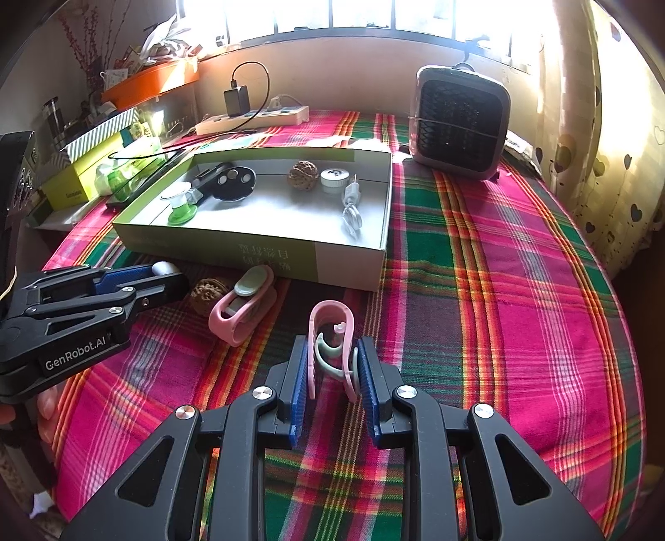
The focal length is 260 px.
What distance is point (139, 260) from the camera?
0.19 metres

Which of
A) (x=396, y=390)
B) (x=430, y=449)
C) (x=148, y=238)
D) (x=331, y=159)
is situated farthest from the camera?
(x=331, y=159)

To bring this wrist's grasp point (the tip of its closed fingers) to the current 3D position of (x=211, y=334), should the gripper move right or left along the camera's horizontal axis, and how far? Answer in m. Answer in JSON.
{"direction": "left", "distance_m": 0.074}

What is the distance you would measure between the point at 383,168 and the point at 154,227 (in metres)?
0.22

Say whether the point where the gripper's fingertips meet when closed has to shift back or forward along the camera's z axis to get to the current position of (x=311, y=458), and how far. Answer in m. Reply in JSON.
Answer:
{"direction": "back", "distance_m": 0.031}

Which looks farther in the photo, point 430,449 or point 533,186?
point 533,186

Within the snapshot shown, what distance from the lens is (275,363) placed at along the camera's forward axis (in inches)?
5.16

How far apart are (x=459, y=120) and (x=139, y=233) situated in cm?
33.5

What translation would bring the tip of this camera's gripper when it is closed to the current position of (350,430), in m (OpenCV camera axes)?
(0.008, 0.036, -0.023)

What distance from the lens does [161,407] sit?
0.359 feet

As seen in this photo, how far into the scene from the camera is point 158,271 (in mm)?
144

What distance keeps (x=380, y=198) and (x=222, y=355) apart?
0.610 feet

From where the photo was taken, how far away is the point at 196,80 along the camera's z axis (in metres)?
0.46

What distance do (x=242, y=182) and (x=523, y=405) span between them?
11.48 inches

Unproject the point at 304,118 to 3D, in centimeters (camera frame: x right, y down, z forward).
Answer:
(-5.3, -31.9, 43.7)

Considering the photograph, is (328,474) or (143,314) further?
(143,314)

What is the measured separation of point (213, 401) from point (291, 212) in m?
0.16

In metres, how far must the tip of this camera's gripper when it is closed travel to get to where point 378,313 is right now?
0.04

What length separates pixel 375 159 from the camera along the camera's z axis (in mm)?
231

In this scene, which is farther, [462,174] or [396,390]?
[462,174]

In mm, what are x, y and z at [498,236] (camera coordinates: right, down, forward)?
(154, -39, 196)

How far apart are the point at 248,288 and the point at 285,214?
3.91 inches

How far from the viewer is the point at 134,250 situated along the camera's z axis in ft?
0.63

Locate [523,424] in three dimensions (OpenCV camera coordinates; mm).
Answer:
(108, 81, 95)

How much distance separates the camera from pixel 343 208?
0.22 meters

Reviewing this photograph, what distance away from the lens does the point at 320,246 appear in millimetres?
139

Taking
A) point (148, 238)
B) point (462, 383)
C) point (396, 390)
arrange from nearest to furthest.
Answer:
point (396, 390)
point (462, 383)
point (148, 238)
